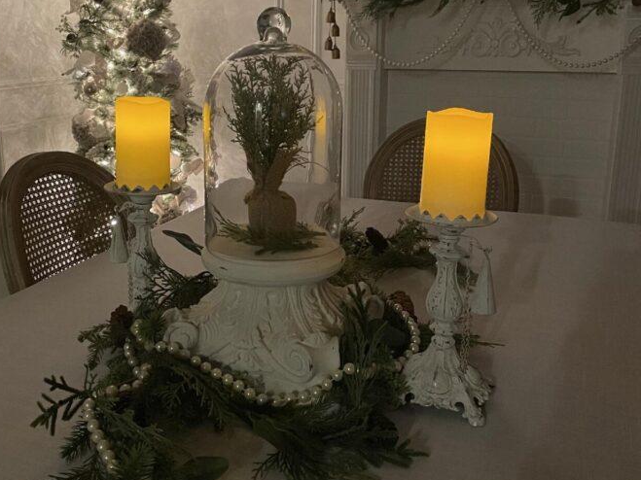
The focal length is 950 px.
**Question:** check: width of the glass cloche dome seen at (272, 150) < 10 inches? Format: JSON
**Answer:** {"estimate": true}

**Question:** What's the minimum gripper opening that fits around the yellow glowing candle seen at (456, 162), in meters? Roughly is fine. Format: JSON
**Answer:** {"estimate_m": 0.07}

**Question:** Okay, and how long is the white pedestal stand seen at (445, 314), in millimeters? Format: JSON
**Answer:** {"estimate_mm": 215}

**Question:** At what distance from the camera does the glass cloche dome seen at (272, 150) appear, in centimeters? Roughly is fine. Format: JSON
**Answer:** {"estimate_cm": 113}

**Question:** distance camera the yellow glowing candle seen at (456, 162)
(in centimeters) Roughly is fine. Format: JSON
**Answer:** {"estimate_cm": 103}

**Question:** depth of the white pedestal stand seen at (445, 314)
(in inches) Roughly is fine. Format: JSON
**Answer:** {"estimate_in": 42}

